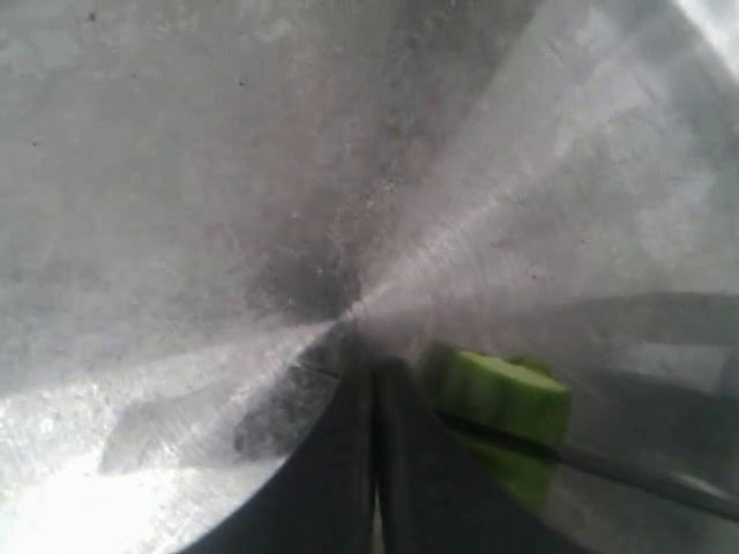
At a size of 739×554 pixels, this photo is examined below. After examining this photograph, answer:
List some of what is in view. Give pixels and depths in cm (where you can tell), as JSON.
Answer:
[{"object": "thin dark blade", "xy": [631, 472]}, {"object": "plate", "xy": [208, 172], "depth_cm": 13.4}]

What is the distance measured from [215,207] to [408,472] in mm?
82

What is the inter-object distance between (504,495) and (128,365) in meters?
0.092

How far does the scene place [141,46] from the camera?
135mm

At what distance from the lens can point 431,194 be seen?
13.9 cm

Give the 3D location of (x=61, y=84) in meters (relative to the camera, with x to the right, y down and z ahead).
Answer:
(-0.071, -0.038, 0.132)

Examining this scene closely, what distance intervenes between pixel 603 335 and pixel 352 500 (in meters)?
0.092

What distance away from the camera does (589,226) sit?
0.141 meters

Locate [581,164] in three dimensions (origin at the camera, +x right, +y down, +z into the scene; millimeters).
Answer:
(53, -22, 143)

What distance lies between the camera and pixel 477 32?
14.3 centimetres

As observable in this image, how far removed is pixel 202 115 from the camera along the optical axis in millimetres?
135

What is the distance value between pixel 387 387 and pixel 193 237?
0.061 metres

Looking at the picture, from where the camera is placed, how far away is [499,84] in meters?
0.143

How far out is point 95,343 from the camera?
5.10 inches

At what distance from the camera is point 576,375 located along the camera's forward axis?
0.138 m
